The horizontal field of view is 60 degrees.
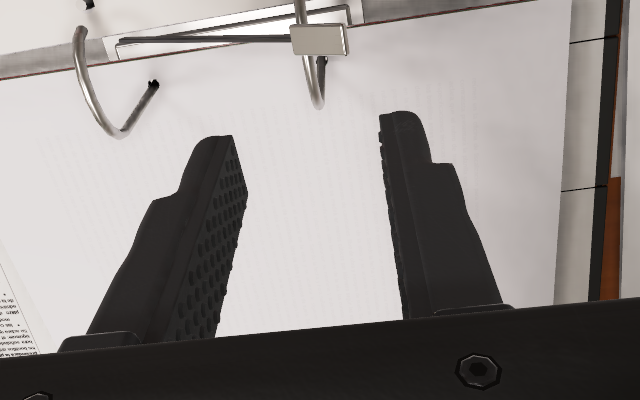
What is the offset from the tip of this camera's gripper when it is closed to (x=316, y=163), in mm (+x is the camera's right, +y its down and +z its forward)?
(1, -6, 123)

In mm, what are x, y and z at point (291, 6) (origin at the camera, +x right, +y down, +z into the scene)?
(-13, -88, 252)

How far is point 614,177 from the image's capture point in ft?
0.946

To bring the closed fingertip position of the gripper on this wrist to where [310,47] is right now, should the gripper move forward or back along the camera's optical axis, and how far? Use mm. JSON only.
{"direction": "forward", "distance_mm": 25}

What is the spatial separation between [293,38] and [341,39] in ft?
0.066

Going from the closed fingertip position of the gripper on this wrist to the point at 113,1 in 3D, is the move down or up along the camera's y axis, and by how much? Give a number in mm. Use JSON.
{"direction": "up", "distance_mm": 61}

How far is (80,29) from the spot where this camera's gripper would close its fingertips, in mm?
106

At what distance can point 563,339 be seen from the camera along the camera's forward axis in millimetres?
60

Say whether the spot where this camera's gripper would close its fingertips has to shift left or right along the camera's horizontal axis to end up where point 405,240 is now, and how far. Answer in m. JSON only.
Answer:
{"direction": "right", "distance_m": 0.018}

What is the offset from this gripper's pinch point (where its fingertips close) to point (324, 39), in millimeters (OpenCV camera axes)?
(4, -38, 20)

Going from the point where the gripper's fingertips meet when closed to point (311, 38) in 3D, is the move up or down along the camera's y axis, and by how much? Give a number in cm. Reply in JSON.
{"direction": "up", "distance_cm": 3.9}

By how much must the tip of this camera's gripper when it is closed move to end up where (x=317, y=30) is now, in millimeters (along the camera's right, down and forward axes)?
(2, -41, 20)

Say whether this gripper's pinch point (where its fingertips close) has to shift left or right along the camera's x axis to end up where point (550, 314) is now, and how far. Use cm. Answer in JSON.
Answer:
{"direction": "right", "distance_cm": 2.9}

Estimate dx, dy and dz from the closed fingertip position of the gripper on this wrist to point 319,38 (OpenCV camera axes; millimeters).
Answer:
(2, -38, 21)

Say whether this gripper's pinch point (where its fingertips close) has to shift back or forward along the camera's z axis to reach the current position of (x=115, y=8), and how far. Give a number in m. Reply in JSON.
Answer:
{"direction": "forward", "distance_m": 0.053}

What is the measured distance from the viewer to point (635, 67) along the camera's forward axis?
0.847ft

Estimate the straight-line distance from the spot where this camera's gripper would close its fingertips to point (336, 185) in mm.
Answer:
129

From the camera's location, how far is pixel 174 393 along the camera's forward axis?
62 millimetres
